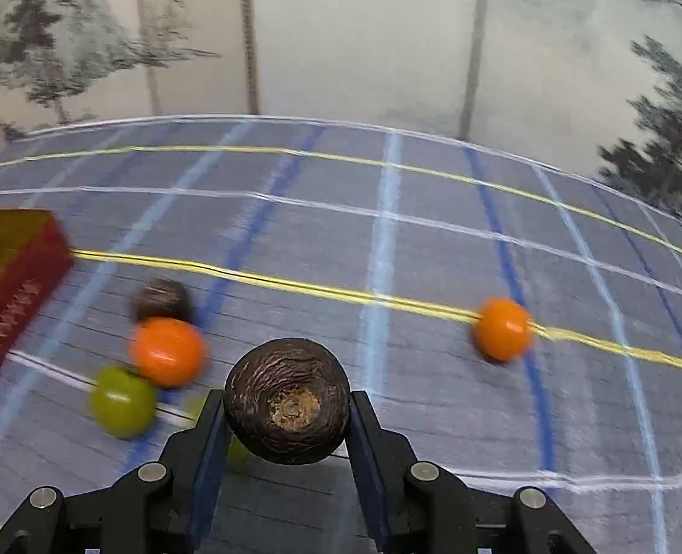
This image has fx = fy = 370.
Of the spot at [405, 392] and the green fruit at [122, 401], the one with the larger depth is the spot at [405, 392].
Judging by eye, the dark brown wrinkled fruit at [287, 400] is 0.101m from the camera.
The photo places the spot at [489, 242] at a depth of 0.306m.
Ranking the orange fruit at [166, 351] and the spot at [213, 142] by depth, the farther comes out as the spot at [213, 142].
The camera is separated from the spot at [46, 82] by 0.981m.
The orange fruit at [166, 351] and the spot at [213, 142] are 0.348m apart.
